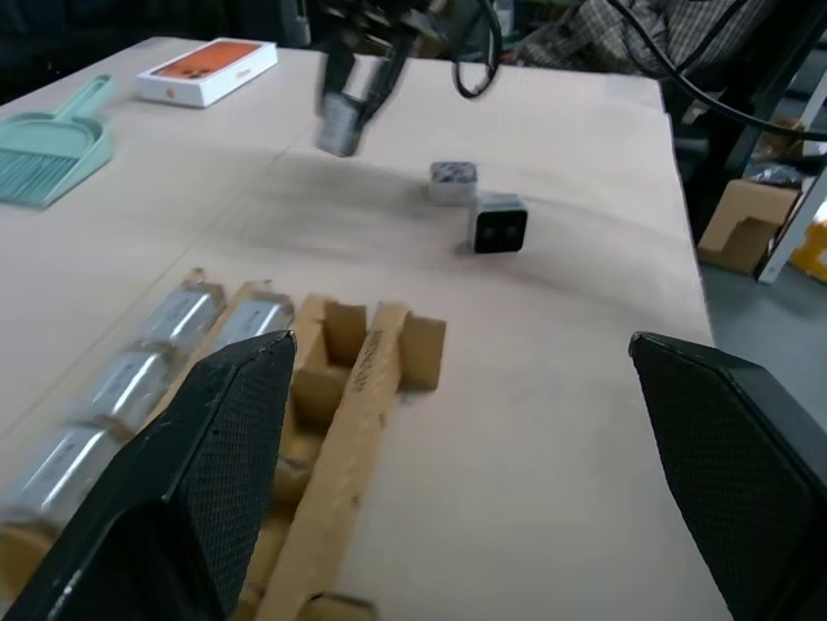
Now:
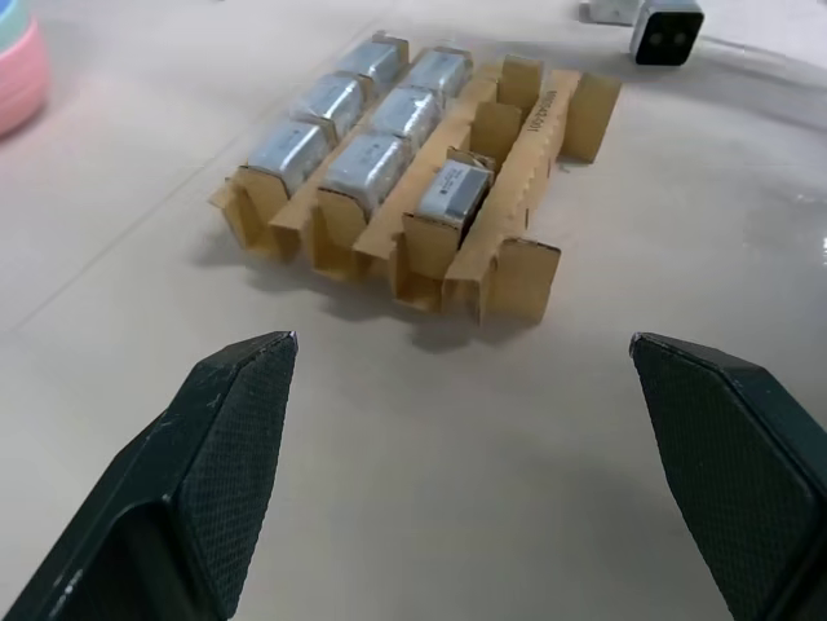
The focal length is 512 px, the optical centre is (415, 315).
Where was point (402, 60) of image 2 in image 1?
[218, 304]
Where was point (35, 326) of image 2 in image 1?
out of view
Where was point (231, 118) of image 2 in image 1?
[32, 376]
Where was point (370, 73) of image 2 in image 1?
[174, 337]
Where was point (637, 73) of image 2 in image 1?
[478, 260]
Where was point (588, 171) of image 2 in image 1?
[432, 398]
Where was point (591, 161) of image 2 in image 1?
[433, 387]
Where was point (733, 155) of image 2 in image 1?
[576, 359]
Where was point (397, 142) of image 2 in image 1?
hidden
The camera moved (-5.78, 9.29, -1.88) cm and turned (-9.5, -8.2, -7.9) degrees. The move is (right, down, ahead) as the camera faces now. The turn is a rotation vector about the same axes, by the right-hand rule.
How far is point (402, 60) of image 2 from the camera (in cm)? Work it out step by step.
In image 1: (218, 304)
Lens distortion: small
Corrected for the turn = (218, 304) rotated by (9.5, 8.2, 7.9) degrees = (304, 199)
Parallax in y = 199 − 60 = 139 px
Pixels from centre = 199 − 315 = -116 px
Depth = (focal length × move down − pixels from centre × move ahead) ÷ parallax = (512 × 9.29 − (-116) × (-1.88)) ÷ 139 = (4756.48 − 218.08) ÷ 139 = 4538.4 ÷ 139 = 32.7 cm
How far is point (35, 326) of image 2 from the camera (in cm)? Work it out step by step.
In image 1: out of view, so can't triangulate
Depth by eye ≈ 24.4 cm
